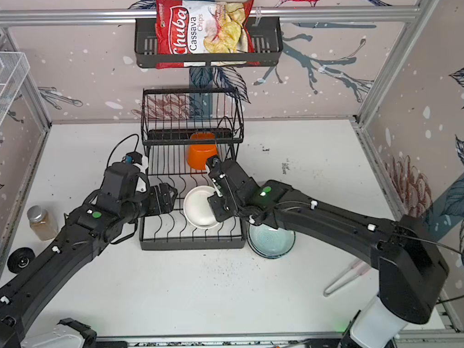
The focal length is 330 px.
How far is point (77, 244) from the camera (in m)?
0.527
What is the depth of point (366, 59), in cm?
107.8
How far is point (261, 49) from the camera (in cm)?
94.7
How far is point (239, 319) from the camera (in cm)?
81.8
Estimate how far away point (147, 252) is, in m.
0.902
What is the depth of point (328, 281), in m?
0.856
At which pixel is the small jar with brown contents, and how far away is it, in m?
(42, 223), 0.878 m
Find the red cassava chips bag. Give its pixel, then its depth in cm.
(190, 34), 88.5 cm
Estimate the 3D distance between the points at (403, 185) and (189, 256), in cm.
71.4
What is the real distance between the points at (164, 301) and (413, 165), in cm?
82.4
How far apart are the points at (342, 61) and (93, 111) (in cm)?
89.4
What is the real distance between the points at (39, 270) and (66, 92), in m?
0.824
